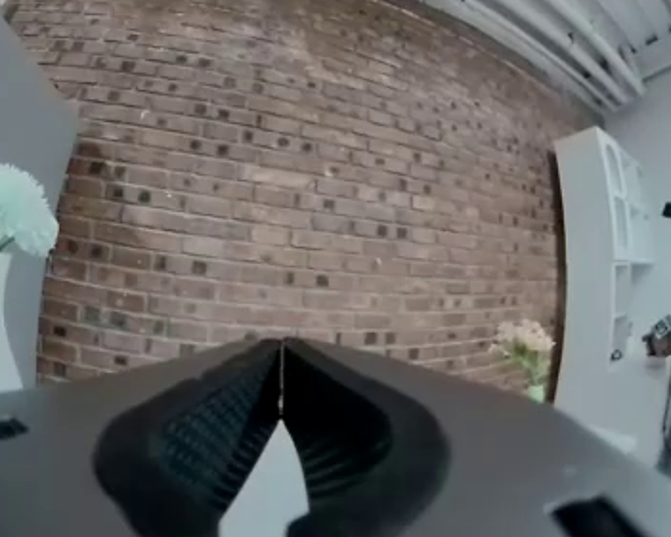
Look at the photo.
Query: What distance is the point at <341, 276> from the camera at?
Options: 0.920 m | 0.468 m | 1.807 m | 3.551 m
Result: 0.920 m
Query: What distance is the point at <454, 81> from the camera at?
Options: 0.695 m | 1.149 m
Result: 1.149 m
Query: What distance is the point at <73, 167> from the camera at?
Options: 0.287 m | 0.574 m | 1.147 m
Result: 0.574 m
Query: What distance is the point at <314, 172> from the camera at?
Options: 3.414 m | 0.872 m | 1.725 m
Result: 0.872 m
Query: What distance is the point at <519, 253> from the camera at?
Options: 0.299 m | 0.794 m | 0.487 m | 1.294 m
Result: 1.294 m
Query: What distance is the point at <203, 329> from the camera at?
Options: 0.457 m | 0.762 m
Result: 0.762 m
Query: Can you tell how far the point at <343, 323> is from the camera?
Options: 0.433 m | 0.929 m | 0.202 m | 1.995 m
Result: 0.929 m
